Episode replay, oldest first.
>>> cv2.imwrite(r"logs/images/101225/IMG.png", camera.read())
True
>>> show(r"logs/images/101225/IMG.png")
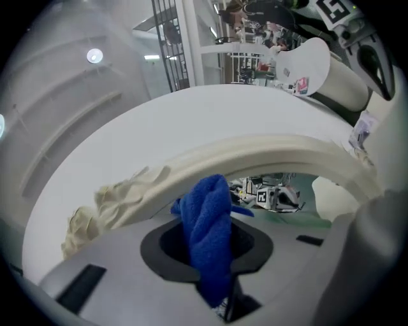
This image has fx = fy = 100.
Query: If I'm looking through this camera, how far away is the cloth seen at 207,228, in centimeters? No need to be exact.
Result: 7 centimeters
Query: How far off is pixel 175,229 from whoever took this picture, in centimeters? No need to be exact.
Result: 7 centimeters
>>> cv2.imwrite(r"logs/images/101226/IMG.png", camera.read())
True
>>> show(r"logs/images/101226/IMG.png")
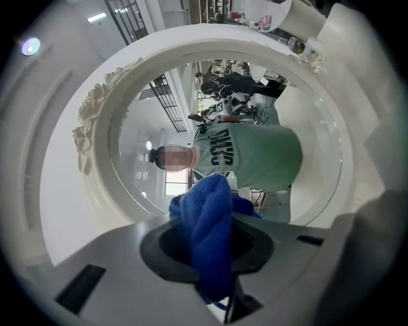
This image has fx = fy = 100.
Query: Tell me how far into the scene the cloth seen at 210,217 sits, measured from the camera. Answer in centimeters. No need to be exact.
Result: 7 centimeters
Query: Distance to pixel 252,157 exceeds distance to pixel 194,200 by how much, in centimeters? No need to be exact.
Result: 40 centimeters
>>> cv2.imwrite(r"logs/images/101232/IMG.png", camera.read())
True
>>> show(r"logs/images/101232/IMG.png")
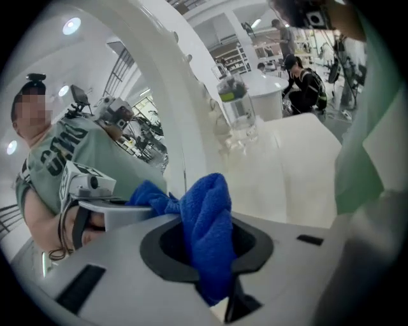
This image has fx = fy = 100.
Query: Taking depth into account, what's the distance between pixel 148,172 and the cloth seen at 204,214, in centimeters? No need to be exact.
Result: 45 centimeters
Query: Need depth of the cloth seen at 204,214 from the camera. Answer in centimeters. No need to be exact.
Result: 8 centimeters
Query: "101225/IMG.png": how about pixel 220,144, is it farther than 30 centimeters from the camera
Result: no
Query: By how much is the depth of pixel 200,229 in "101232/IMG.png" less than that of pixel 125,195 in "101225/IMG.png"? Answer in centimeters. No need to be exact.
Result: 2 centimeters
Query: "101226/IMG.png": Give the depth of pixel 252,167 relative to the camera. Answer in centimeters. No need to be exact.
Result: 49 centimeters
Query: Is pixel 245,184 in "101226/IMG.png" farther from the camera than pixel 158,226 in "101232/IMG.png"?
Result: yes
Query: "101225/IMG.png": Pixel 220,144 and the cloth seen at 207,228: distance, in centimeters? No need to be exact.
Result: 12 centimeters
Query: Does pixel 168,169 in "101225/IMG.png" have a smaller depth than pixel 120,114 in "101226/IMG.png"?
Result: yes
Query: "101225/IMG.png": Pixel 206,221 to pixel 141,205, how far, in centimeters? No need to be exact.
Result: 8 centimeters
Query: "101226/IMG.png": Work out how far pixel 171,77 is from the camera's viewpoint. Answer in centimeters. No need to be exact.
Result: 293 centimeters
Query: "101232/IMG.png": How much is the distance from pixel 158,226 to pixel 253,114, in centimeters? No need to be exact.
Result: 27 centimeters
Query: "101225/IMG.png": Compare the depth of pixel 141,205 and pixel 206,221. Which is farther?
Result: pixel 141,205
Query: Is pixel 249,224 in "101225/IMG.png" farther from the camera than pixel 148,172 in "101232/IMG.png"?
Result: no
